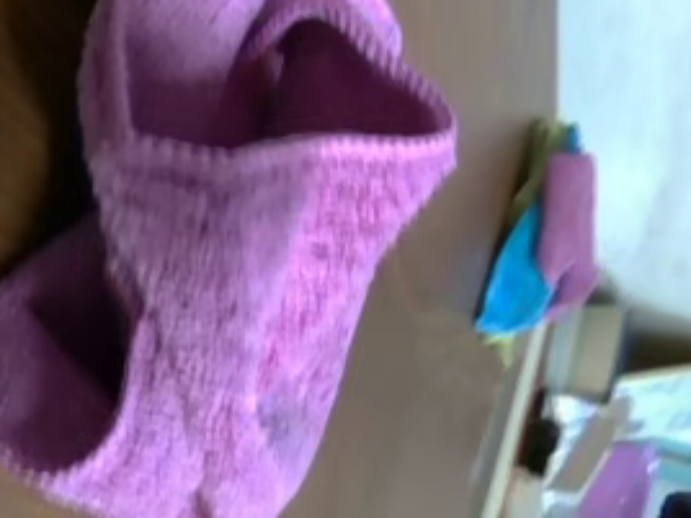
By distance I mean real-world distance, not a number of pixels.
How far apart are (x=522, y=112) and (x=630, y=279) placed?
754 millimetres

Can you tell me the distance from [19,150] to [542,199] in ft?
2.048

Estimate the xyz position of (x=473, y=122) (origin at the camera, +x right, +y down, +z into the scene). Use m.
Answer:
(0.076, -0.083, 0.519)

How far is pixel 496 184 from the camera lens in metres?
0.652

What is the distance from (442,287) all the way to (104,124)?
0.438m

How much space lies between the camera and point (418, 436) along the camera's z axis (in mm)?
607

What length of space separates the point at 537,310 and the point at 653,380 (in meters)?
0.865

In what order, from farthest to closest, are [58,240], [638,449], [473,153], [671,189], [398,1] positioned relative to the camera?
[638,449] > [671,189] > [473,153] > [398,1] > [58,240]

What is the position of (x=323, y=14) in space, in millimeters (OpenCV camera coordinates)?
(-5, -51, 175)

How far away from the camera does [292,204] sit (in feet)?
0.457

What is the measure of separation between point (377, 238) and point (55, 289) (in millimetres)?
63

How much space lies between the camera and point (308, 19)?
180 mm

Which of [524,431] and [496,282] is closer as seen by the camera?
[496,282]

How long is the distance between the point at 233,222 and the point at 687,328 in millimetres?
1494

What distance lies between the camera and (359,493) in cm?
47.8

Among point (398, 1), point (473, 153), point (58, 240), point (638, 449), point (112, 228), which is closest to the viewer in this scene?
point (112, 228)

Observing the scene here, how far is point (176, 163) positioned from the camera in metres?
0.123

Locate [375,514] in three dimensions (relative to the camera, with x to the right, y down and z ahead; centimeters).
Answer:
(1.7, 15.8, 52.9)

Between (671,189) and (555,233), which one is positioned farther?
(671,189)

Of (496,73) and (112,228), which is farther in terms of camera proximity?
(496,73)

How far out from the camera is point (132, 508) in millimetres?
151

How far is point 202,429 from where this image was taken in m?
0.151

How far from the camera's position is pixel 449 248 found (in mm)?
545
